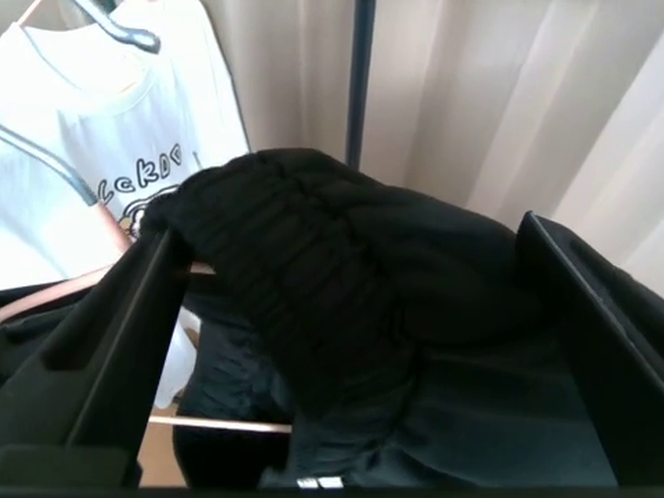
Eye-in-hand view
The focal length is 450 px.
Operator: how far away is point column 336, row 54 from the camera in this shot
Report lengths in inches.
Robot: 26.7
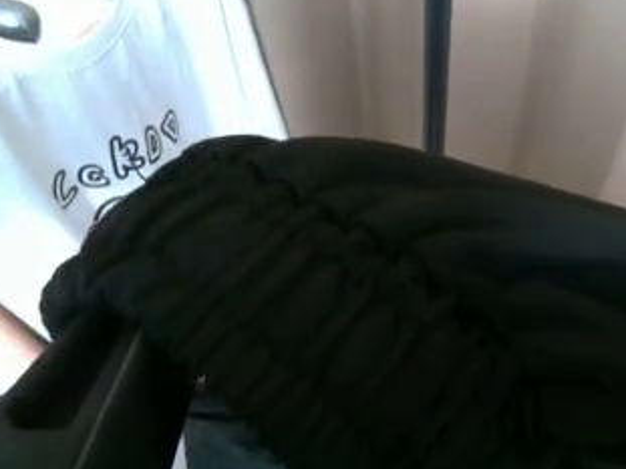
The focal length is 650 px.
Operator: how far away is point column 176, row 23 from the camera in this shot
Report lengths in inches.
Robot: 26.1
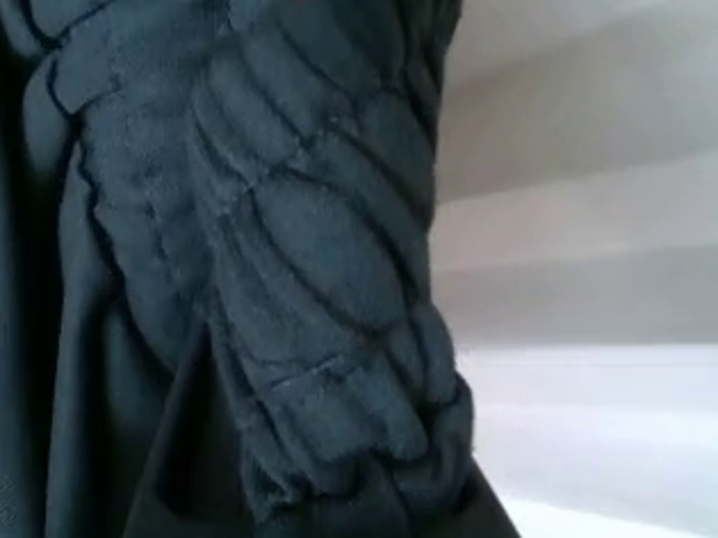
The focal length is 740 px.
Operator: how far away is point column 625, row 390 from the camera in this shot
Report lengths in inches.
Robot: 31.0
